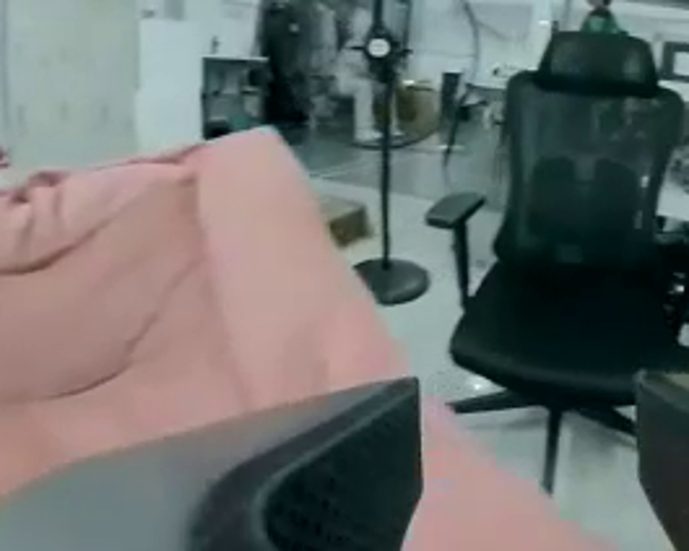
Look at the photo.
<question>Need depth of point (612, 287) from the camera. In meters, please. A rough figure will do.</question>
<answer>About 0.86 m.</answer>
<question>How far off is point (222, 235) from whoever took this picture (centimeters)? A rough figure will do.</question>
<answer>About 51 cm.</answer>
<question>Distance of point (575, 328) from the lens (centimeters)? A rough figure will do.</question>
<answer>About 76 cm.</answer>
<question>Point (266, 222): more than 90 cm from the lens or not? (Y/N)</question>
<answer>N.</answer>
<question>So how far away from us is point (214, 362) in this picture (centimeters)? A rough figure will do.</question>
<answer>About 51 cm.</answer>
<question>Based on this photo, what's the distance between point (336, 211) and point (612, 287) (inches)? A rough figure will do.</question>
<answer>About 65 in.</answer>
